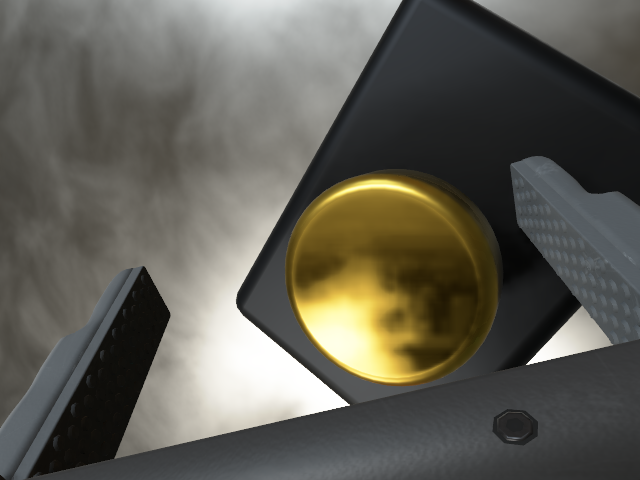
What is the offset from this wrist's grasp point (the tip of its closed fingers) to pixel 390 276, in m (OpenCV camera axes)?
(0.015, 0.008, -0.028)

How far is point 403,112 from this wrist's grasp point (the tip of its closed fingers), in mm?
48

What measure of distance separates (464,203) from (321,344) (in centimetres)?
5.2

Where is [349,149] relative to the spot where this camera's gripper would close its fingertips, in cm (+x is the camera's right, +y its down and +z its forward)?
(0.7, -3.1, 1.7)

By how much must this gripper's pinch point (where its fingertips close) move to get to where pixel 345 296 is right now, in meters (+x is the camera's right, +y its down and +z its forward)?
(0.004, 0.013, -0.022)

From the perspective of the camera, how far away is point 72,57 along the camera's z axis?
0.276 meters

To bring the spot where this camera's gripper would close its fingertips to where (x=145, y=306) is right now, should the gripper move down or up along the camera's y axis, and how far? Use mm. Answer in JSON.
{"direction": "down", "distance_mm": 18}

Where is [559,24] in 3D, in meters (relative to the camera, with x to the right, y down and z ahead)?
(0.085, -0.077, 0.181)

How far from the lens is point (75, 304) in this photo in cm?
31.5

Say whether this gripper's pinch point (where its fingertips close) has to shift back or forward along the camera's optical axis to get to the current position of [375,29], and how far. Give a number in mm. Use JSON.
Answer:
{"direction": "forward", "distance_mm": 55}

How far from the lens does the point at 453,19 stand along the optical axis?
0.149 metres

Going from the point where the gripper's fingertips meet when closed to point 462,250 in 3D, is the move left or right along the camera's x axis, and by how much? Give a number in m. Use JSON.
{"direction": "right", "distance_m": 0.030}

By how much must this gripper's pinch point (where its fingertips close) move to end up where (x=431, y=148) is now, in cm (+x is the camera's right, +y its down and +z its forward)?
(3.2, -3.0, 0.6)

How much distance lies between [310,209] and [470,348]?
0.052 m

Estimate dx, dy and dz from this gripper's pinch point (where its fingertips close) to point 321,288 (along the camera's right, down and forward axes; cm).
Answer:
(-0.2, 1.1, -1.9)

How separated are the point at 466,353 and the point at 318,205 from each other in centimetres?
5.1

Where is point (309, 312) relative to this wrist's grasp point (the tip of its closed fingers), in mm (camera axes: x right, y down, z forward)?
(-5, 18, -16)

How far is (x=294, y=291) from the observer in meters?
0.137

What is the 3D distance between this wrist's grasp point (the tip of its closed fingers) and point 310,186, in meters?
0.033

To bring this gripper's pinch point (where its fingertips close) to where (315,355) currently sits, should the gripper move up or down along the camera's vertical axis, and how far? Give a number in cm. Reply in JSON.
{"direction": "down", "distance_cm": 4.2}
